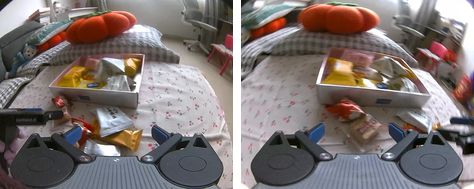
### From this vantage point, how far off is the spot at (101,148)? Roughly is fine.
~17 centimetres.

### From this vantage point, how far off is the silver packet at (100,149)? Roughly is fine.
~16 centimetres.

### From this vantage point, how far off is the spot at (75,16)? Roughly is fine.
~120 centimetres.

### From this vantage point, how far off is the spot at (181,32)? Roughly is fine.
~157 centimetres.

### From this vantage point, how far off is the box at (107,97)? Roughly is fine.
~23 centimetres.

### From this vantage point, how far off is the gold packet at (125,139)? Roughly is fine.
~18 centimetres.

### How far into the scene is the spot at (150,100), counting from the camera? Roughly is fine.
~25 centimetres.

